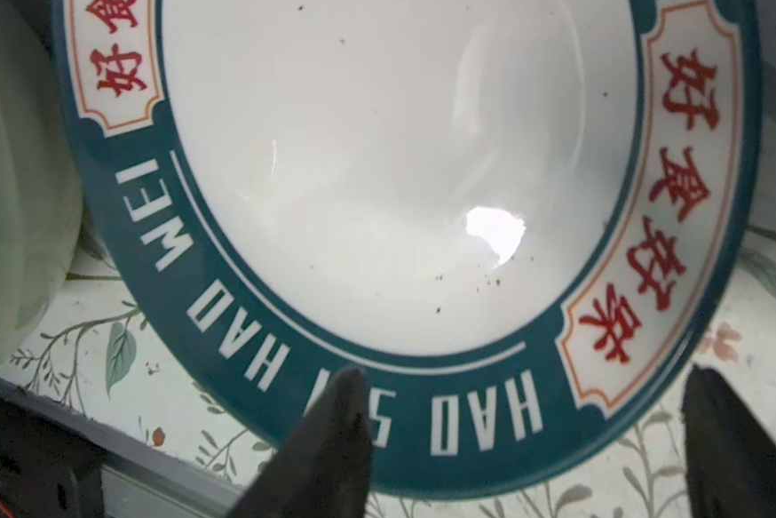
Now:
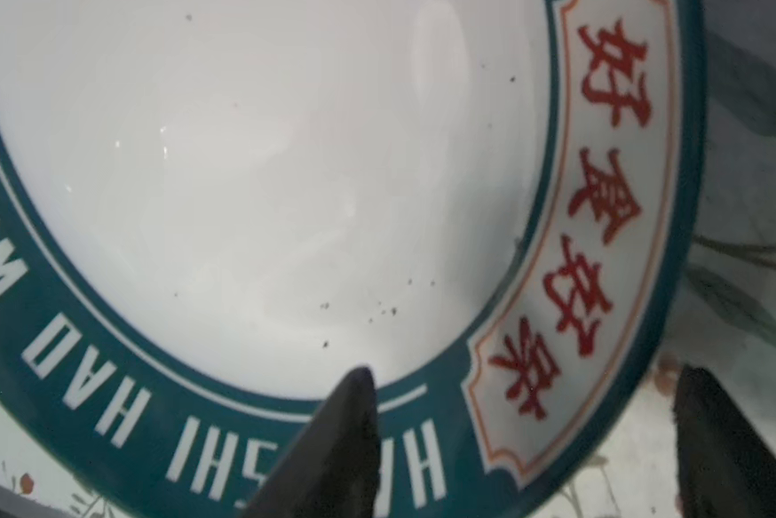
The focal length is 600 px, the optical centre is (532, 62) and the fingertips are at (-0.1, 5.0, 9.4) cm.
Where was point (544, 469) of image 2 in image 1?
[627, 402]
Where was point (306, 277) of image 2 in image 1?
[424, 255]
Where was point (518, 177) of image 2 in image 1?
[607, 171]
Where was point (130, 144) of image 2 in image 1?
[282, 143]
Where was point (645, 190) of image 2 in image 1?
[713, 179]
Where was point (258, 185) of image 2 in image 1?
[389, 177]
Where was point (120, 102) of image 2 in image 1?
[279, 108]
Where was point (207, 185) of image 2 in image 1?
[346, 177]
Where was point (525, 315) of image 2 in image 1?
[611, 282]
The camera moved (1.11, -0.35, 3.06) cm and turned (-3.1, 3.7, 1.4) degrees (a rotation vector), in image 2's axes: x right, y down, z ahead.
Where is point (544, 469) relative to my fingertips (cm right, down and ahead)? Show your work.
Same point in image 1: (627, 402)
Lens distortion: small
Corrected for the turn = (627, 402) rotated by (3.1, -3.7, -1.4) degrees = (593, 356)
Disparity in y = 356 − 469 = -113 px
Pixels from centre = 356 − 62 = 294 px
Depth = (focal length × move down − pixels from centre × move ahead) ÷ disparity = (600 × (-0.35) − 294 × 3.06) ÷ (-113) = (-210 − 899.64) ÷ (-113) = -1109.64 ÷ (-113) = 9.8 cm
Right of the camera ≈ 0.2 cm
Down from the camera ≈ 6.3 cm
Offset = (right, down, depth) − fingertips = (0.2, 6.3, 9.8) − (-0.1, 5.0, 9.4) = (0.3, 1.3, 0.4) cm
Would closing now pinch that exact spot? maybe
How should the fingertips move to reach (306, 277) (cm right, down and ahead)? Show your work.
Same point in image 1: (424, 255)
Lens distortion: small
Corrected for the turn = (424, 255) rotated by (3.1, -3.7, -1.4) degrees = (390, 225)
Disparity in x = 390 − 306 = 84 px
Pixels from centre = 390 − 532 = -142 px
Depth = (focal length × move right − pixels from centre × move ahead) ÷ disparity = (600 × 1.11 − (-142) × 3.06) ÷ 84 = (666 − (-434.52)) ÷ 84 = 1100.52 ÷ 84 = 13.1 cm
Right of the camera ≈ -4.9 cm
Down from the camera ≈ 4.4 cm
Offset = (right, down, depth) − fingertips = (-4.9, 4.4, 13.1) − (-0.1, 5.0, 9.4) = (-4.8, -0.6, 3.7) cm
Would closing now pinch that exact spot? no
